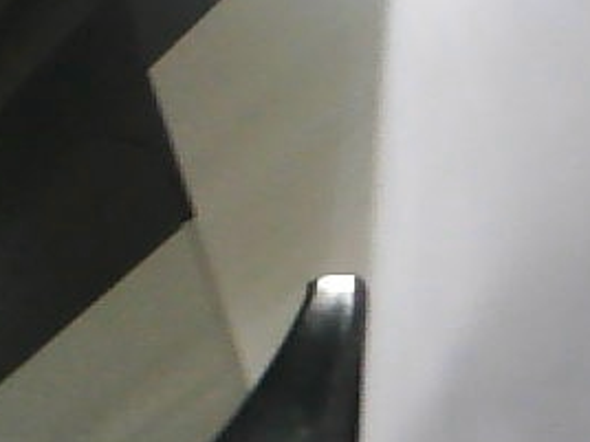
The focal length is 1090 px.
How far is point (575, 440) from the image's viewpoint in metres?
0.097

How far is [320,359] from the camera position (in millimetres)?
94

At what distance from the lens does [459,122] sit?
13.2 centimetres

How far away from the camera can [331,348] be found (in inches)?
3.78

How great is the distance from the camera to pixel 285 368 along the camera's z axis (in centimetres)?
9.4

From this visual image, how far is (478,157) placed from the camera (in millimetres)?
108

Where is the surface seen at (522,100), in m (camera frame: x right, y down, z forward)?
(0.022, -0.012, 0.103)

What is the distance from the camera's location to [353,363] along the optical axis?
96 mm

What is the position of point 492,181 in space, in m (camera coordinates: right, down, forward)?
(0.019, -0.004, 0.105)

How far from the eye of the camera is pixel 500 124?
0.343ft

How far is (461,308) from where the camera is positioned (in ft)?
0.324

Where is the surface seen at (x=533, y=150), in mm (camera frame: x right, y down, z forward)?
(23, -7, 103)
